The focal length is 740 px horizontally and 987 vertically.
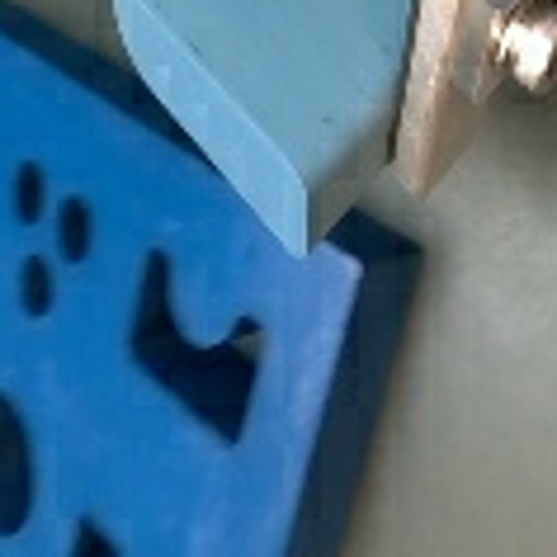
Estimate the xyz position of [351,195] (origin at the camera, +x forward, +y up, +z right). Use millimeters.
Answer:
(135, 12, 13)

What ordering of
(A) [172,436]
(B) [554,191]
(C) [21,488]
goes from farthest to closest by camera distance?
(C) [21,488] > (A) [172,436] > (B) [554,191]

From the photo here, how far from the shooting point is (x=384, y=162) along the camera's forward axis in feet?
0.454

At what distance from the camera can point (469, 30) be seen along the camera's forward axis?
0.365ft

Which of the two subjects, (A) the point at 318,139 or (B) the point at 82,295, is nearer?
(A) the point at 318,139

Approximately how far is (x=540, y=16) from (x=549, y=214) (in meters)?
0.127

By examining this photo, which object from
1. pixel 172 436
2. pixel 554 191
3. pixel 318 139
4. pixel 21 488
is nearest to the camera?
pixel 318 139

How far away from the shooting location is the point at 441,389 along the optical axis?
0.248m

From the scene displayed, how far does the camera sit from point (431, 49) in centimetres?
11.7

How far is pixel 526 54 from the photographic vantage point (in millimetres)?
109

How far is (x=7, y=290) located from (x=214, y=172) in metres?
0.106

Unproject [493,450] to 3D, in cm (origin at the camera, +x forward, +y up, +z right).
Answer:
(24.0, -4.1, 6.8)

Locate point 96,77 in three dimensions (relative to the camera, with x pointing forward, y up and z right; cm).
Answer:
(27.8, 5.8, -6.9)

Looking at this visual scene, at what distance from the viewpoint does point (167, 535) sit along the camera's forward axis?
0.820 feet

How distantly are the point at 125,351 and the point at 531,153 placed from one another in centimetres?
14.2

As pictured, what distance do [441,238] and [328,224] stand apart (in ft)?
0.388

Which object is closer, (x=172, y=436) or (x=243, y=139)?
(x=243, y=139)

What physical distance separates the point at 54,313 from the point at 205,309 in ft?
0.231

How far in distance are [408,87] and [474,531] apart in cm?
15.3

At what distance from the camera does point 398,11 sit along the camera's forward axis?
0.446ft

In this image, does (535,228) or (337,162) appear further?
(535,228)

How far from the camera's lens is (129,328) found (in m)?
0.254

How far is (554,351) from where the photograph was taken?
0.749 ft
